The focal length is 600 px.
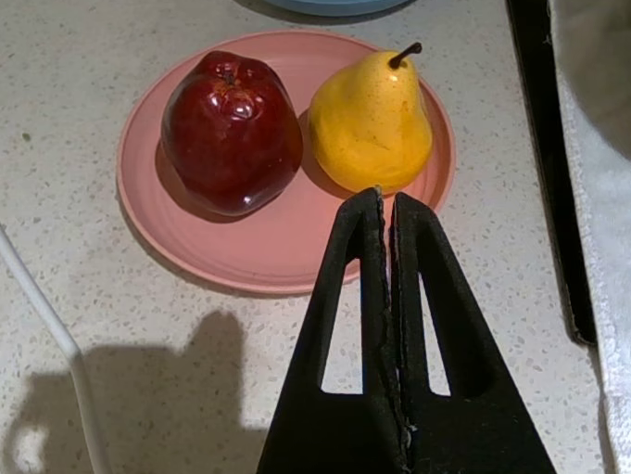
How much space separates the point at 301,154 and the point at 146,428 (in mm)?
155

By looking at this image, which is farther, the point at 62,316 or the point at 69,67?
the point at 69,67

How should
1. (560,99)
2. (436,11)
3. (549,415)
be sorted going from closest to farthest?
(549,415) < (560,99) < (436,11)

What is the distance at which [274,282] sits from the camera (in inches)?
12.19

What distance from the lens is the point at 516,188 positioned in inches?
14.30

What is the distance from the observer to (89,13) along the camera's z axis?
0.434m

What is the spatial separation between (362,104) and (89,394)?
19.2 centimetres

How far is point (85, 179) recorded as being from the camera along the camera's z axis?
0.354m

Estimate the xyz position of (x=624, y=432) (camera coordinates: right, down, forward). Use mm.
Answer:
(145, 92, 279)

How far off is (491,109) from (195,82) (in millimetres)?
211

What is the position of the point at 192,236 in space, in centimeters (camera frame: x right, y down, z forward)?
(-6.7, 0.0, 32.6)

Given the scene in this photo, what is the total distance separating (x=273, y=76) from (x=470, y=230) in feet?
0.460

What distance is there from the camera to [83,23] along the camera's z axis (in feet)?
1.404

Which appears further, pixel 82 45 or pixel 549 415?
pixel 82 45

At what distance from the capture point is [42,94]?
389mm

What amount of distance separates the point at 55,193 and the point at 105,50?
12.3 cm

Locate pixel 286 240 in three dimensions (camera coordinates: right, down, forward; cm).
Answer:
(-1.6, 0.2, 32.7)

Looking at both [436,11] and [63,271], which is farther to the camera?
[436,11]

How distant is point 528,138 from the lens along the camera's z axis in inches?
15.18

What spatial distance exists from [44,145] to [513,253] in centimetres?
28.6

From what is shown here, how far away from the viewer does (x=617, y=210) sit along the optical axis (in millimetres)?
347

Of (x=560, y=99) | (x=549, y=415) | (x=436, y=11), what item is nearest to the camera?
(x=549, y=415)

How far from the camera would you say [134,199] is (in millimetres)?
324
